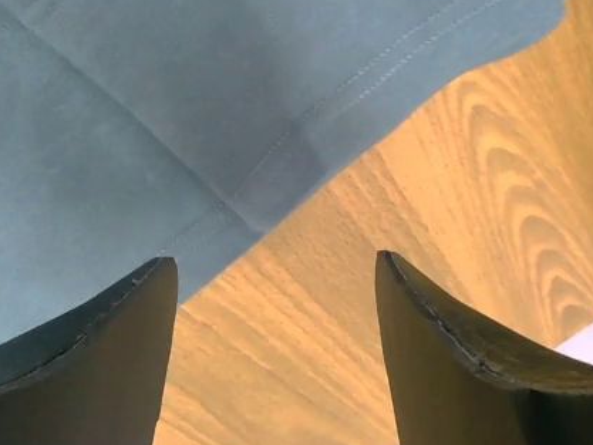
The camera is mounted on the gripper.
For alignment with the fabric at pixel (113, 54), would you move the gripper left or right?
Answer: left
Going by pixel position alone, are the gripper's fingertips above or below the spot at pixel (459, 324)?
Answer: above
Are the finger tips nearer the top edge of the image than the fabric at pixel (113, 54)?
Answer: no
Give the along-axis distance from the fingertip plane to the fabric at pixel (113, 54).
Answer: roughly 0.04 m
